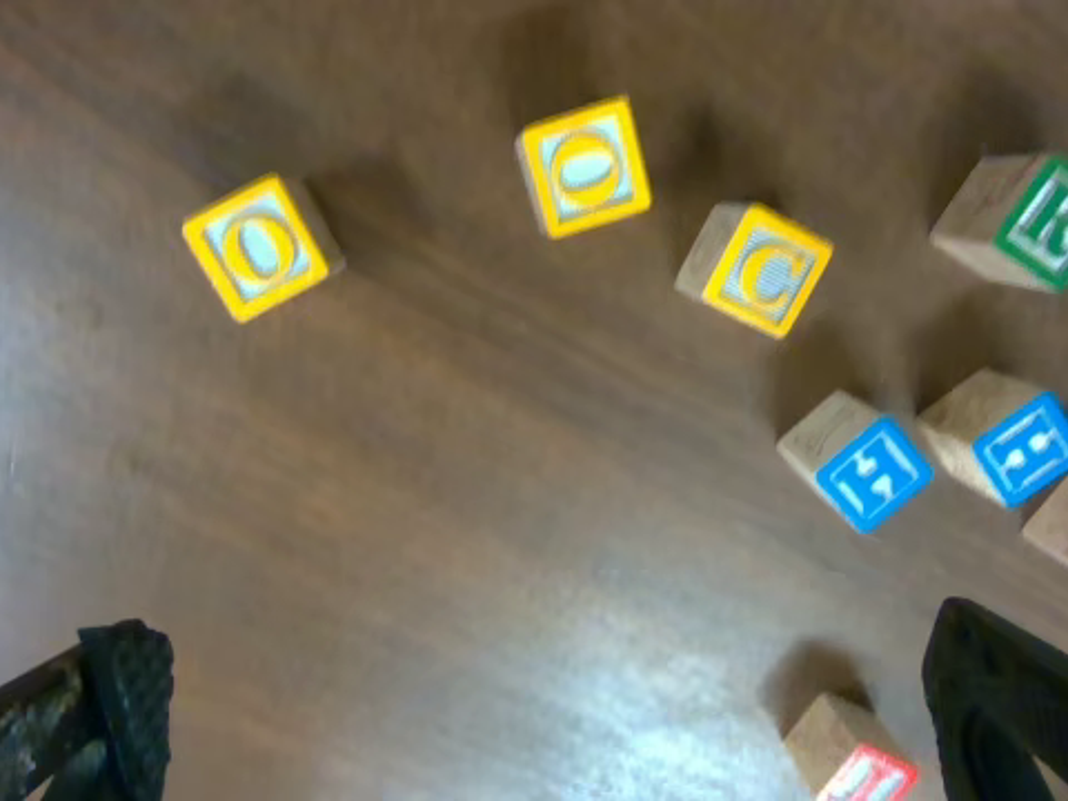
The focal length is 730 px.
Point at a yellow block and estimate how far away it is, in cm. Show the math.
Location: (581, 159)
Edge pixels: (527, 186), (640, 151)
Span in the image = √((640 - 527)² + (186 - 151)²) = 118 px
True span ≈ 3.3 cm
Distance from the camera = focal length · true span / span in the image = 730 · 3.3 / 118 = 20.4 cm
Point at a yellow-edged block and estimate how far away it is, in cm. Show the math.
Location: (261, 241)
Edge pixels: (235, 194), (290, 296)
Span in the image = √((290 - 235)² + (296 - 194)²) = 116 px
True span ≈ 3.0 cm
Distance from the camera = focal length · true span / span in the image = 730 · 3.0 / 116 = 18.9 cm
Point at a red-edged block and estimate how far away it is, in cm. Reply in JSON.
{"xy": [884, 768], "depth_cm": 26.6}
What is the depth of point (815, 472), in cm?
23.1
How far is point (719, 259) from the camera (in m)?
0.210
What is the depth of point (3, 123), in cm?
21.3
